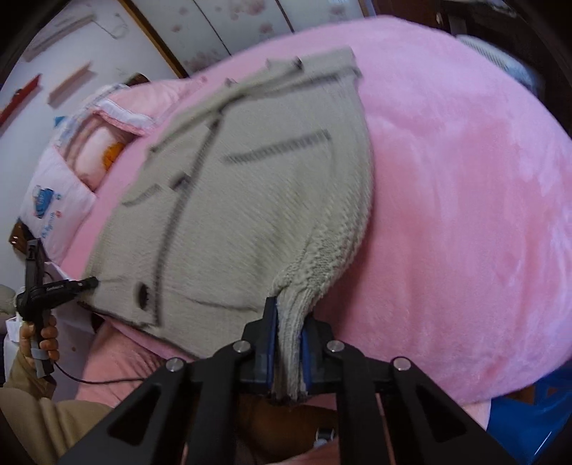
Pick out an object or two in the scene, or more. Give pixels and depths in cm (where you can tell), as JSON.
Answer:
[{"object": "blue bag", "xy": [529, 422]}, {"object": "cardigan", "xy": [250, 197], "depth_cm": 18.8}, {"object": "pink blanket", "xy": [465, 215], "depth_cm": 11.2}]

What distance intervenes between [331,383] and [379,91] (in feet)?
1.003

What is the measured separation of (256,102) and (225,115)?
0.208 feet

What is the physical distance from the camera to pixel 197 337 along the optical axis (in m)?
0.149

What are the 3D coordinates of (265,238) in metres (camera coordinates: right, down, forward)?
(-0.014, -0.005, 0.158)

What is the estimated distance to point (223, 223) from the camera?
188mm

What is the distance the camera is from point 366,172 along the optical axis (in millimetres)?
145

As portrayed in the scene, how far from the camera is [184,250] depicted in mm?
194

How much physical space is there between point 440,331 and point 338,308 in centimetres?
6.4

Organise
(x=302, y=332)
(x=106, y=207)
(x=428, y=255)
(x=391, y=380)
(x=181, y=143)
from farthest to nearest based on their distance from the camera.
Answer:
(x=106, y=207)
(x=181, y=143)
(x=428, y=255)
(x=302, y=332)
(x=391, y=380)

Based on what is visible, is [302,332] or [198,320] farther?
[198,320]

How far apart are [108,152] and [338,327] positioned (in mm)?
1151

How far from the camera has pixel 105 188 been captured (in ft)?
1.956

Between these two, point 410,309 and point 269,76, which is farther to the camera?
point 269,76

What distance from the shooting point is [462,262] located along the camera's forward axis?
0.102m

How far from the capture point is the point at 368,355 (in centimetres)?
10.4

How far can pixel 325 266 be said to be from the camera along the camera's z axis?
0.110m

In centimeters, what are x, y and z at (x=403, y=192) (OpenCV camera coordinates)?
(8.6, -3.9, 14.0)
